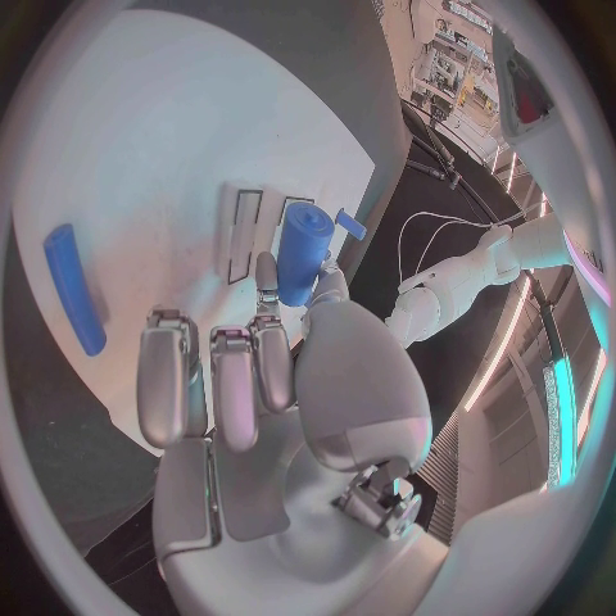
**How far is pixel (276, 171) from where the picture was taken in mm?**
111 millimetres.

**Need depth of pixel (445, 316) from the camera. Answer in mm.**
283 millimetres.

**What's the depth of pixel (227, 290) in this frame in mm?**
137 millimetres.

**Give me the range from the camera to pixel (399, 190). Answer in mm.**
557 millimetres.

